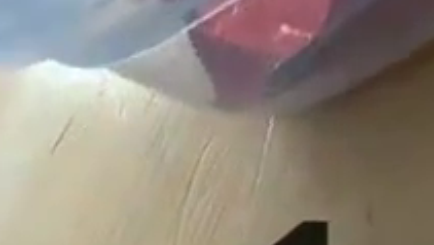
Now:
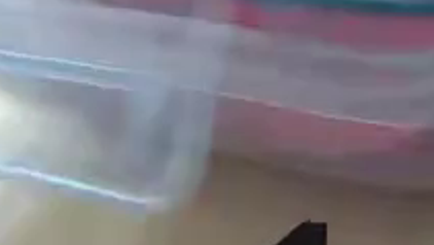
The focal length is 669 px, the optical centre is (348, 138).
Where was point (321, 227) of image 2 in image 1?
on the gripper
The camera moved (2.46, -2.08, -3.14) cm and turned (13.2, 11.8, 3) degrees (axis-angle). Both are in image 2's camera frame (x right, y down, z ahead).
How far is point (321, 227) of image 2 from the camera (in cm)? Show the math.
In image 1: it moves with the camera, so can't triangulate
Depth by eye ≈ 10.4 cm
